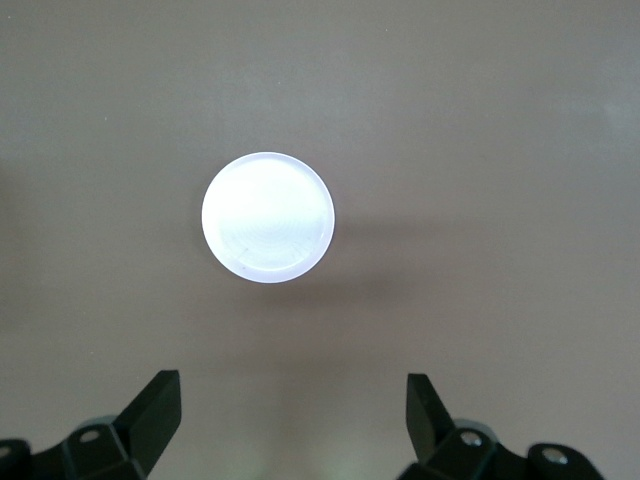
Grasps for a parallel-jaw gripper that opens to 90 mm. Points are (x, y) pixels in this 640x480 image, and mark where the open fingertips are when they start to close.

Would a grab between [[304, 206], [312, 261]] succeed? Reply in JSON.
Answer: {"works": false, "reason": "too_narrow"}

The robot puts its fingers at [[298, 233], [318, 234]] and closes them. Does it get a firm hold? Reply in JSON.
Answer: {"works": false, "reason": "too_narrow"}

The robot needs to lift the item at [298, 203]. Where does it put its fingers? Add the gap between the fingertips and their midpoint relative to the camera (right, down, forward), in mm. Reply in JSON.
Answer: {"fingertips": [[280, 231], [336, 237]], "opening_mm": 81, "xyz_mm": [-21, -10, 562]}

